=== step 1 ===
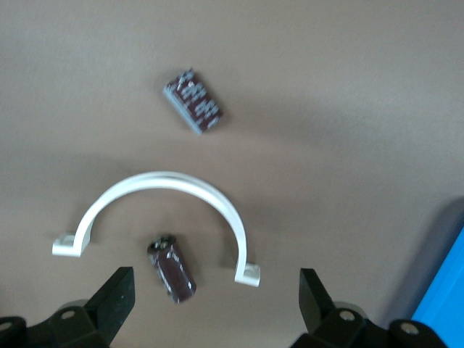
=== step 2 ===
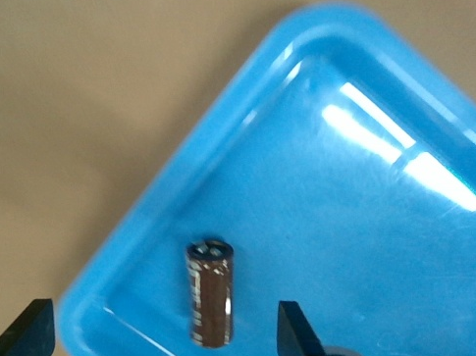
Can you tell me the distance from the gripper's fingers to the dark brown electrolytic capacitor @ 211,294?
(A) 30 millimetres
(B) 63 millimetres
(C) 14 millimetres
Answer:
B
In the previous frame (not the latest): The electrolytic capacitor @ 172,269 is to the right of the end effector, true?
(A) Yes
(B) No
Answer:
B
